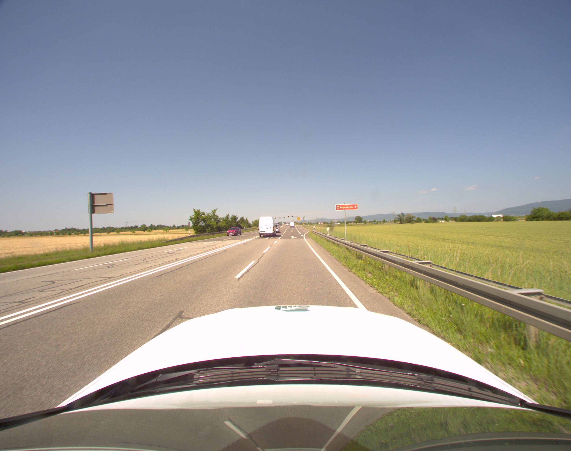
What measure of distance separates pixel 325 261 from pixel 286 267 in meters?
2.05

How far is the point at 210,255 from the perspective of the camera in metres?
11.2

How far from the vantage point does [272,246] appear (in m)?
16.0

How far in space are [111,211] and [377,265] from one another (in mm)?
22215

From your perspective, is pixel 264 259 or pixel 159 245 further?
pixel 159 245

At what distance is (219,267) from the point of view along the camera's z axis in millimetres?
8134

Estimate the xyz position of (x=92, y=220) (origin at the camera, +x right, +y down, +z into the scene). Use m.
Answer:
(-17.40, -0.32, 18.84)

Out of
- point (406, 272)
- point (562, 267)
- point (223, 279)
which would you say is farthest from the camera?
point (562, 267)

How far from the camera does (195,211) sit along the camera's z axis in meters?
42.2

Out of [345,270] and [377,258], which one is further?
[345,270]

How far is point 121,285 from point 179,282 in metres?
1.46

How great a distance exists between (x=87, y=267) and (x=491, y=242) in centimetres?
2985

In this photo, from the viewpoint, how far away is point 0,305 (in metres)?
4.36

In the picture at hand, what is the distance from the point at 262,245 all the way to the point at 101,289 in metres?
11.3

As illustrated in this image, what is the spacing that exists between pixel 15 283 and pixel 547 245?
31.1 m

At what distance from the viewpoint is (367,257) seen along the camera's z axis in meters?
7.65

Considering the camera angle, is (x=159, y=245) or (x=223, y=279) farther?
(x=159, y=245)

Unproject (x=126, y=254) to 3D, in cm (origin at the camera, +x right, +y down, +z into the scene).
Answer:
(-1092, 201, 1431)

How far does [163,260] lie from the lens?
32.4 feet

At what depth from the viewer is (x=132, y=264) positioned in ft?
30.1

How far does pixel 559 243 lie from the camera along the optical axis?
59.2 feet

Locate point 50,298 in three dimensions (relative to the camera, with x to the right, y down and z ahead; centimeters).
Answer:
(-526, 161, 471)

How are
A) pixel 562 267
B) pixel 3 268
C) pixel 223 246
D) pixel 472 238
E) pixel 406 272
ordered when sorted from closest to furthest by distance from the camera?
pixel 406 272 < pixel 562 267 < pixel 3 268 < pixel 223 246 < pixel 472 238
